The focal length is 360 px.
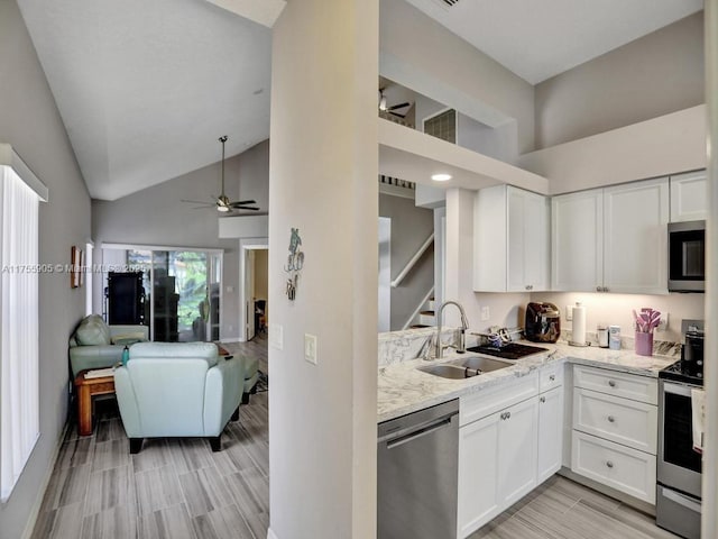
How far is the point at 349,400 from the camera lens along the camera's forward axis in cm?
141

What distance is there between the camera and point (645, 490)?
2377mm

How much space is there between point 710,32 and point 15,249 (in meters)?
2.69

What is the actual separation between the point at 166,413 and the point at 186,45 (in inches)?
115

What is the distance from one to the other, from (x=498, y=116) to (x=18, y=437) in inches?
161

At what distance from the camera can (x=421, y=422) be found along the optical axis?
1.79m

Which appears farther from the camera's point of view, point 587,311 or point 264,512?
point 587,311

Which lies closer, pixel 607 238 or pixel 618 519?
pixel 618 519

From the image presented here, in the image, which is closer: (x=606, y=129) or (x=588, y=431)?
(x=588, y=431)

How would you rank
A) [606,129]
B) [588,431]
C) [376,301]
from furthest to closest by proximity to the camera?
[606,129] → [588,431] → [376,301]

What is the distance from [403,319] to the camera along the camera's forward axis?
568 cm

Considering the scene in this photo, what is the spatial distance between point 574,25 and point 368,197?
2620 millimetres

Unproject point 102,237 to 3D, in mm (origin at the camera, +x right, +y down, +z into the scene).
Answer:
(-5074, -633, 7117)

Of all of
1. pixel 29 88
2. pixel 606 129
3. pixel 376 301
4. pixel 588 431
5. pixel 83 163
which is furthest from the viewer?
pixel 83 163

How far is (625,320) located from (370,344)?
2712mm

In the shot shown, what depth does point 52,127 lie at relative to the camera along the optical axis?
112 inches

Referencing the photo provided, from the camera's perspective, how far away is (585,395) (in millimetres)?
2688

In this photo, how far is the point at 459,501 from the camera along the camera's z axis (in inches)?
78.2

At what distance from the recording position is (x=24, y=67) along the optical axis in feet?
6.68

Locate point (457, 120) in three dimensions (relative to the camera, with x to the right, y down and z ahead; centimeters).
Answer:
(104, -158, 382)

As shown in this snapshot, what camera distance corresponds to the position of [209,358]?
10.3ft

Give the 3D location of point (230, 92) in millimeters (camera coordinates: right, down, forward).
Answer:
(-1358, -1869, 3803)

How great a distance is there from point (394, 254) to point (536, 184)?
2751 millimetres
